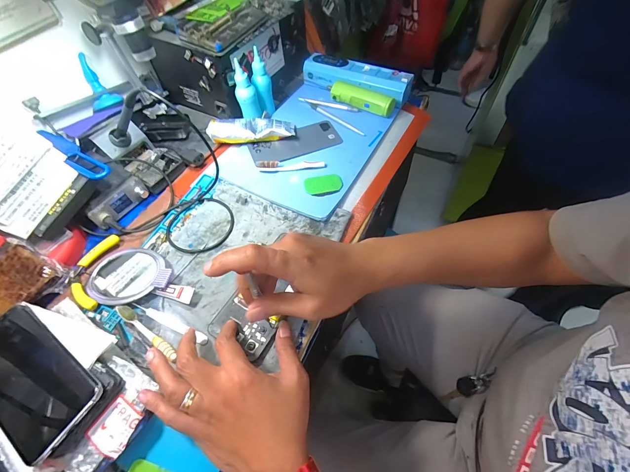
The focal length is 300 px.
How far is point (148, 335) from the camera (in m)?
0.34
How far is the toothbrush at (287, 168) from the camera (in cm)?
49.0
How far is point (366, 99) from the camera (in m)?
0.55
